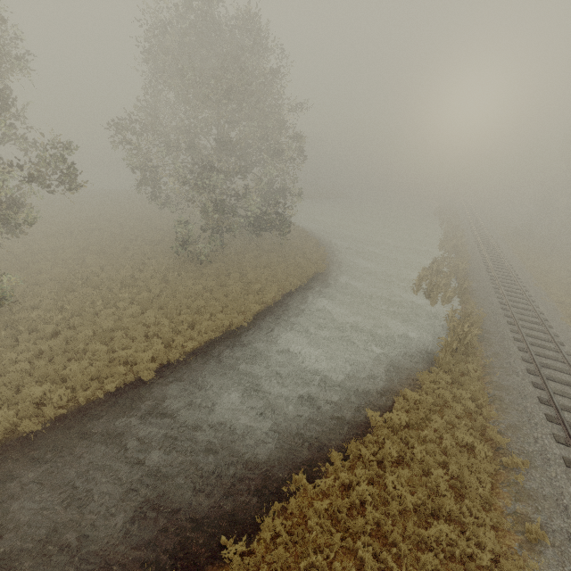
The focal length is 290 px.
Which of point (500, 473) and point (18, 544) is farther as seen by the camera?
point (500, 473)

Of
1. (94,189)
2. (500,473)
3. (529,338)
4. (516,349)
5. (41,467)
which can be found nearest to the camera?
(41,467)

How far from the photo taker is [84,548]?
709cm

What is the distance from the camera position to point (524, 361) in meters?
14.1

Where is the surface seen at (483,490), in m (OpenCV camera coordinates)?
(6.26, 6.49, 9.05)

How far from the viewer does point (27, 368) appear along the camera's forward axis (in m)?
11.6

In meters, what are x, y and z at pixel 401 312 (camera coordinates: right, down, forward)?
(7.91, 1.85, 19.41)

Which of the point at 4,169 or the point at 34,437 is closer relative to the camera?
the point at 34,437

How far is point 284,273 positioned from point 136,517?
55.4 feet

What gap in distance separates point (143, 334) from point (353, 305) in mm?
13092

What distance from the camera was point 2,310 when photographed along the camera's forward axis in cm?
1491

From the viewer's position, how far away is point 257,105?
21.1 m

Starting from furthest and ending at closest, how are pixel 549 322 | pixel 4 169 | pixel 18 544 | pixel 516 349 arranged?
pixel 549 322, pixel 516 349, pixel 4 169, pixel 18 544

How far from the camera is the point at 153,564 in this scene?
22.7 feet

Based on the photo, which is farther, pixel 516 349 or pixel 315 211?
pixel 315 211

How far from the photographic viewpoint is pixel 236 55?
17781 mm

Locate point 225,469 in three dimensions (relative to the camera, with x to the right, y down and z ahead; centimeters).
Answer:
(-191, 585, 907)

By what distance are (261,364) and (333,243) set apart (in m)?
21.8

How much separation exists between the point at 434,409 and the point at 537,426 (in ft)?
11.6

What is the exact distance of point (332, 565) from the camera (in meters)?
7.05
